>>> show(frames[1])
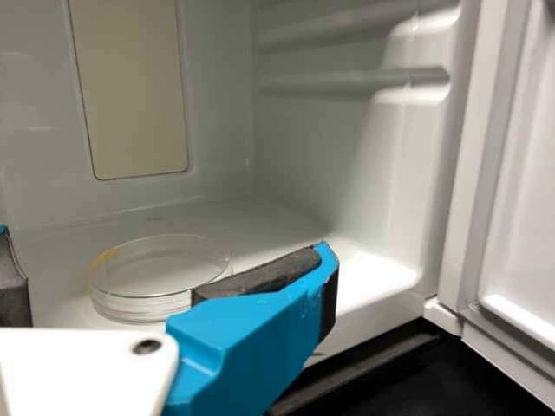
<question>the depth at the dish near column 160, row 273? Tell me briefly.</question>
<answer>29.5 centimetres.</answer>
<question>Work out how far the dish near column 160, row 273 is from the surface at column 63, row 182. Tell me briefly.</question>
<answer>About 18.6 centimetres.</answer>
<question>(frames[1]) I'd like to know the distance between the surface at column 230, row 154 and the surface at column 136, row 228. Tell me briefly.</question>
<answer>roughly 14.9 centimetres</answer>
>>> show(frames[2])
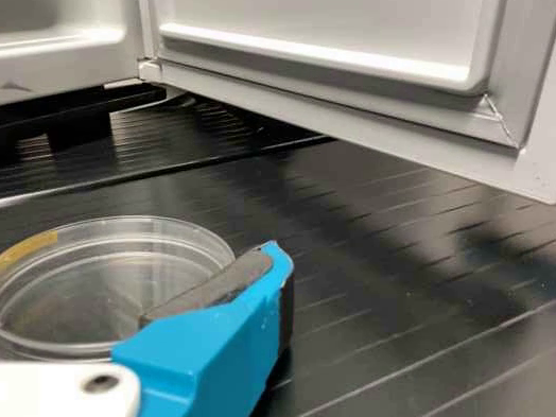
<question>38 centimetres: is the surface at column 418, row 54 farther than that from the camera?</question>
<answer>No.</answer>
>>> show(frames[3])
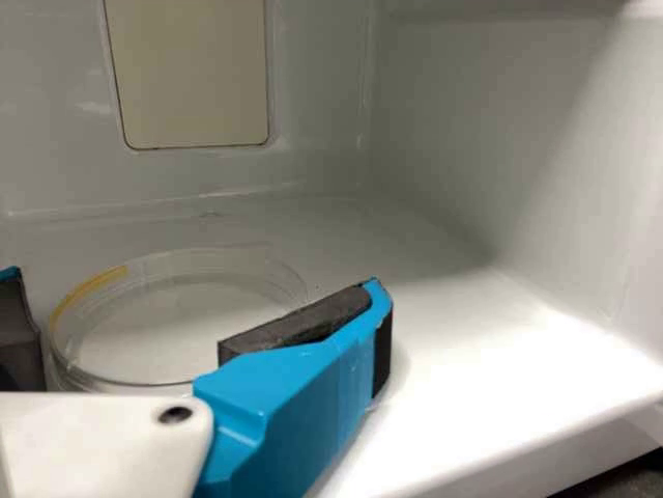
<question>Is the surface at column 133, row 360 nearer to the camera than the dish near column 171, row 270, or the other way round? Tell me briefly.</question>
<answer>That would be the surface at column 133, row 360.</answer>
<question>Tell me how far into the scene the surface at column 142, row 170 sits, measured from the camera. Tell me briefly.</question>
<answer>It's 33.7 centimetres away.</answer>
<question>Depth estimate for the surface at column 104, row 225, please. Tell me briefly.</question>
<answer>I'd say 31.1 centimetres.</answer>
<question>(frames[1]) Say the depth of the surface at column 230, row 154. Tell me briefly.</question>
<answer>Its depth is about 48.4 centimetres.</answer>
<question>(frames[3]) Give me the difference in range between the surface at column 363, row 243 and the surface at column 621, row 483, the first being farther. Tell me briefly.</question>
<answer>Just about 9.7 centimetres.</answer>
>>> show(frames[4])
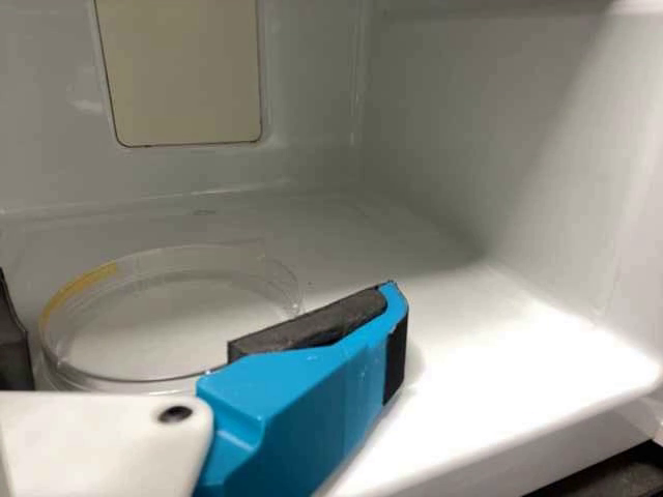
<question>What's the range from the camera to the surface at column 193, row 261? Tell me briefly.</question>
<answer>The depth is 23.2 centimetres.</answer>
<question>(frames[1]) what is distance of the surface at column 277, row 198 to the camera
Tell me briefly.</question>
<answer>Estimated at 46.4 centimetres.</answer>
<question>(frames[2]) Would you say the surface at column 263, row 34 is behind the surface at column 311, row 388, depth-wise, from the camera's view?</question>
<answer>Yes.</answer>
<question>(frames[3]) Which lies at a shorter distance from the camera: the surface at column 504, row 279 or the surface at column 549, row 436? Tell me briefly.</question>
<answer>It's the surface at column 549, row 436.</answer>
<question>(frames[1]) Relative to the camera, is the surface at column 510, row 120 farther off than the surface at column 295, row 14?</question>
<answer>No.</answer>
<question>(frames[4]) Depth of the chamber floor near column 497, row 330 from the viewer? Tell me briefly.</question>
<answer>About 20.6 centimetres from the camera.</answer>
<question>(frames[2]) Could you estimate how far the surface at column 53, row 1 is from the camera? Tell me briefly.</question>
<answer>Estimated at 44.5 centimetres.</answer>
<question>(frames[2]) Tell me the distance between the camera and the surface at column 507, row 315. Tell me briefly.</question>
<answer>Estimated at 18.7 centimetres.</answer>
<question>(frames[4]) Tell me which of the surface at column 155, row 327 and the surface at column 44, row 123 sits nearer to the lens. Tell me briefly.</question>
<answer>The surface at column 155, row 327 is nearer.</answer>
